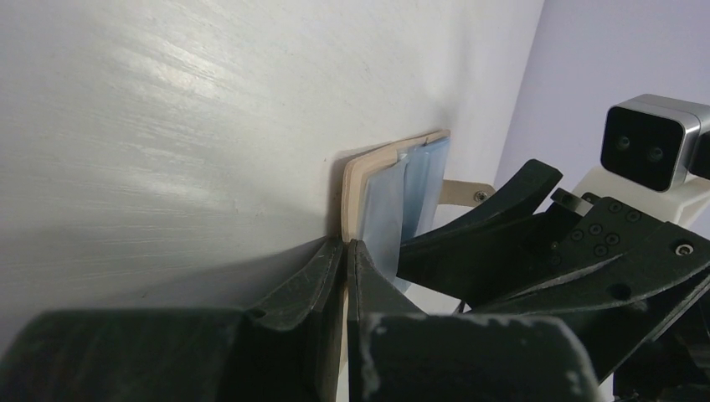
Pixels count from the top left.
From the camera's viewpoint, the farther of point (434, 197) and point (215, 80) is point (434, 197).
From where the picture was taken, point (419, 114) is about 212mm away.
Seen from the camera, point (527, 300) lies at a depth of 154mm.
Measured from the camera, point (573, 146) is 697mm away.
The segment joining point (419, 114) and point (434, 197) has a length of 68mm.
